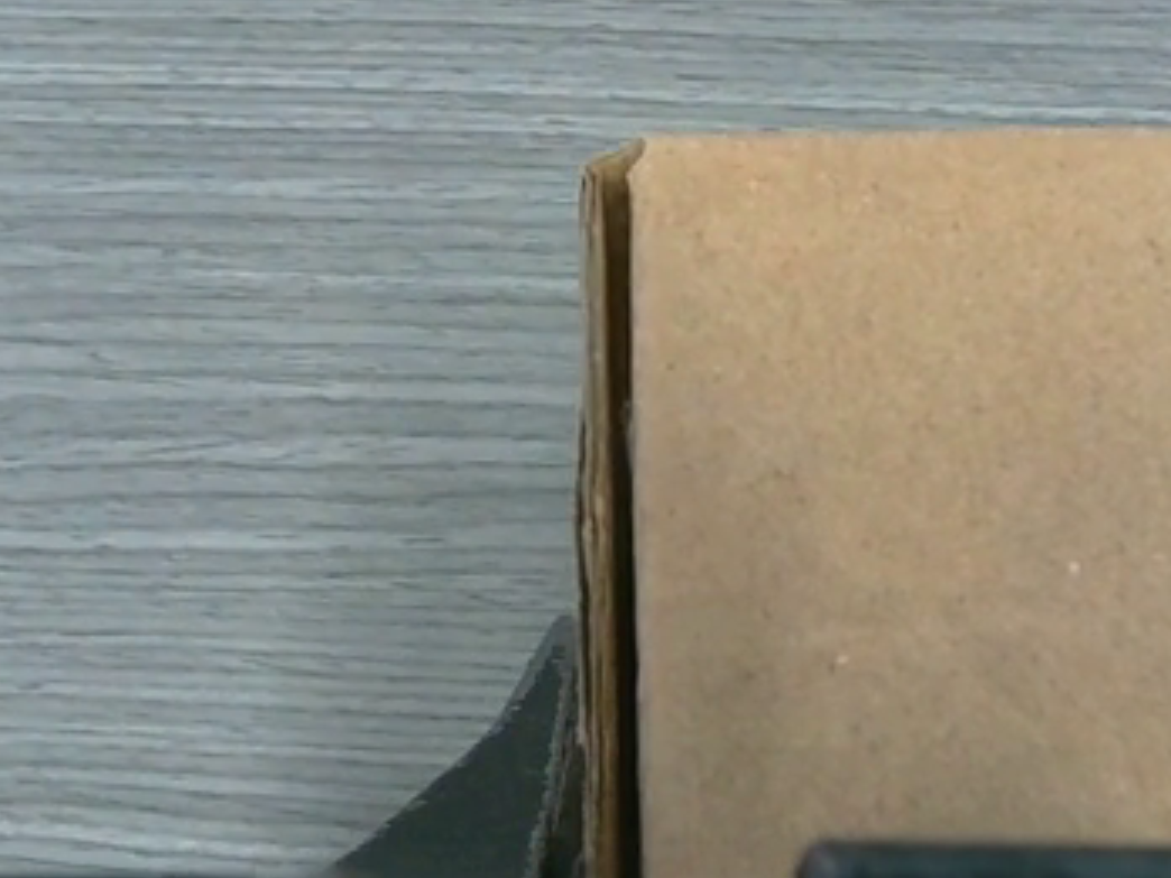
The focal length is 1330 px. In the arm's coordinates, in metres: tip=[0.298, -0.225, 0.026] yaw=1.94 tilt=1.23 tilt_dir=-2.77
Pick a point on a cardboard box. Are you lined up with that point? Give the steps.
Cardboard box: at (1065, 486)
Spot straight below the gripper: (646, 670)
Error right in the picture ~ 0.021 m
Error up in the picture ~ -0.010 m, ignoring height (the point only appears above the landing spot because of the viewpoint)
Picture right, in the arm's axes = (cos(yaw), sin(yaw)) = (cos(1.94), sin(1.94)) = (-0.361, 0.933)
Picture up, in the arm's axes = (-sin(yaw), cos(yaw)) = (-0.933, -0.361)
Move = error right * picture right + error up * picture up = 0.021 * (-0.361, 0.933) + (-0.010) * (-0.933, -0.361) = (0.002, 0.023) m
Target = tip + move = (0.298, -0.225) + (0.002, 0.023) = (0.300, -0.202) m
Length of the move = sqrt(0.002**2 + 0.023**2) = 0.023 m
Lined up (within 0.02 m)? 0.023 >= 0.02, so no
